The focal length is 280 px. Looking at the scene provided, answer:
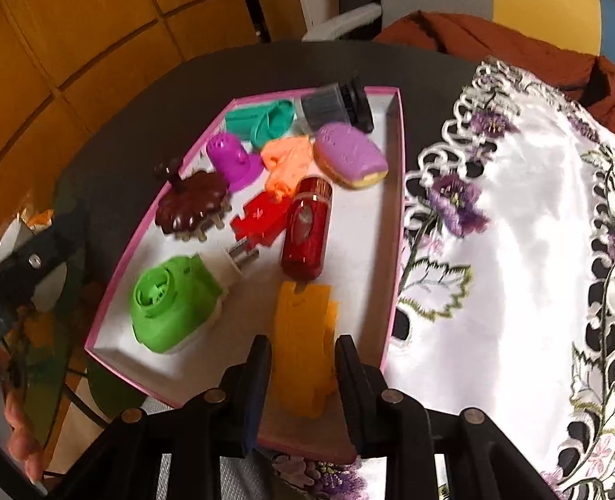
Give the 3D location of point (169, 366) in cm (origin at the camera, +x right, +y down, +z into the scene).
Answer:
(-9.1, 7.5, 15.5)

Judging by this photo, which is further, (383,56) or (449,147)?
(383,56)

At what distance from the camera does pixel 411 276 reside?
15.9 centimetres

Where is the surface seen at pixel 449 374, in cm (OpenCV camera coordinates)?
(7.6, 6.5, 12.4)

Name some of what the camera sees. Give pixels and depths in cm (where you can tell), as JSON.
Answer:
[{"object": "pink-edged tray", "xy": [396, 206]}, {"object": "white embroidered cloth", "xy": [535, 247], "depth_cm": 14.9}]

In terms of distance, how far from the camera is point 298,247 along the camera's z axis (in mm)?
158

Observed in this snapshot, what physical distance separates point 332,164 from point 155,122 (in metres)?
0.361

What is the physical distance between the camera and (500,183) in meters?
0.182

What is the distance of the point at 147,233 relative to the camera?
20.0 centimetres

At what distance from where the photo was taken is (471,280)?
14.8 centimetres

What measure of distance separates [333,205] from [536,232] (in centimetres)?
15.9

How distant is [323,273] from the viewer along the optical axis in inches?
6.73

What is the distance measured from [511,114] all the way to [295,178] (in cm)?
26.5

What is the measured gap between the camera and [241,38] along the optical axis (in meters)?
0.840

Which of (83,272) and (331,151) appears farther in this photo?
(83,272)

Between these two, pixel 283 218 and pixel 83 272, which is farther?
pixel 83 272

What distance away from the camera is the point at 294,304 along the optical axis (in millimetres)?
113

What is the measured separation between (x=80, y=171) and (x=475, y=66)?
715 mm
